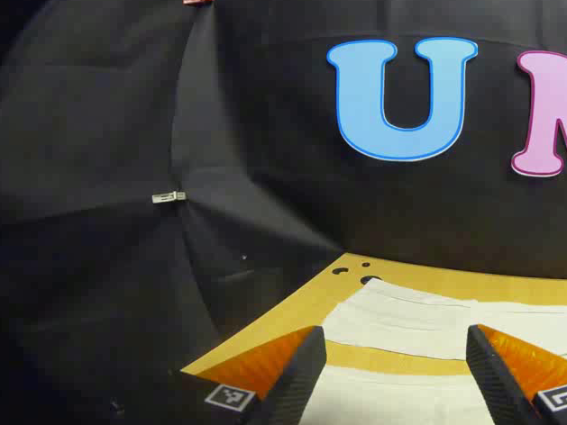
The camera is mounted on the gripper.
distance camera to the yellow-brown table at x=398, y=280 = 65.5 centimetres
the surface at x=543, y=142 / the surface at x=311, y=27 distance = 60.3 centimetres
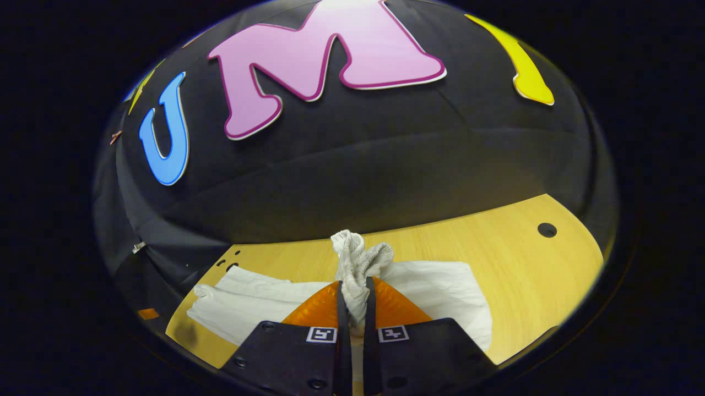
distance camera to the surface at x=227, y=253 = 53.7 centimetres
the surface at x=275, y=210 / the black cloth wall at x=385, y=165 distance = 27.3 centimetres
